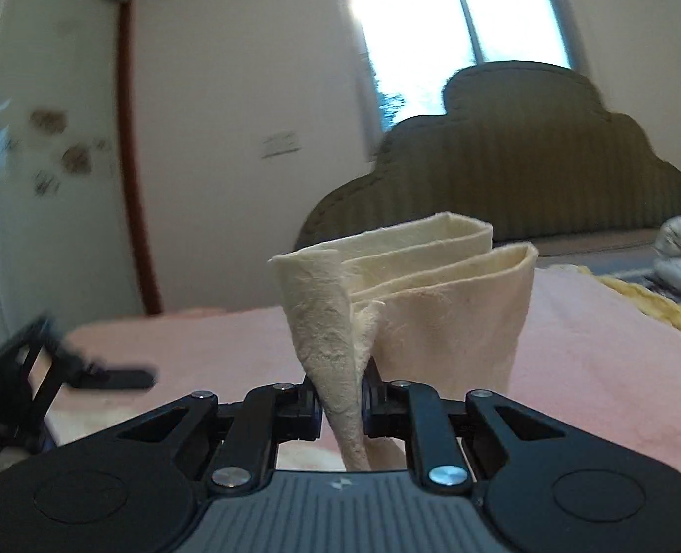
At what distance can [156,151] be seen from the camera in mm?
1542

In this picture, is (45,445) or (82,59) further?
(82,59)

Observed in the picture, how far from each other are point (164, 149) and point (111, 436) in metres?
1.78

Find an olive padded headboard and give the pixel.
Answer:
(518, 158)

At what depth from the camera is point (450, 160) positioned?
136.2 cm

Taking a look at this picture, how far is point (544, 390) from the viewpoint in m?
0.31

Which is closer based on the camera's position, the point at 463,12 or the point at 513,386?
the point at 513,386

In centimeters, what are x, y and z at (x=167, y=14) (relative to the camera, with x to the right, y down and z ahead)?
(-88.1, -134.4, 139.3)

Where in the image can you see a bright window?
[459,25]

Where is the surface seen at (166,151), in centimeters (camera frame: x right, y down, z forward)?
(-81.5, -58.6, 153.6)

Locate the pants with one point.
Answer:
(419, 297)

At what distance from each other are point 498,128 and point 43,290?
6.009 ft

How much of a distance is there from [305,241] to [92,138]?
1.09 meters

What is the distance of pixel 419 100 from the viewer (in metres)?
1.42

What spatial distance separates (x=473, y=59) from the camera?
1363mm

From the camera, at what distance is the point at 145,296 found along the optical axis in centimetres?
163.5

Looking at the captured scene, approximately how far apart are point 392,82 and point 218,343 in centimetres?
132.8

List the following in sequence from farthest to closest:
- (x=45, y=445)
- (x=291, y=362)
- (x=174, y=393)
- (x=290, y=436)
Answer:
1. (x=291, y=362)
2. (x=174, y=393)
3. (x=45, y=445)
4. (x=290, y=436)

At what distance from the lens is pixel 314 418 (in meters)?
0.09

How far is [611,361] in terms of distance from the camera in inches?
12.86

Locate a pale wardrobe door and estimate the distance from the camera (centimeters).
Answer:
(48, 124), 102.3 centimeters

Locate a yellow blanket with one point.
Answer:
(666,307)
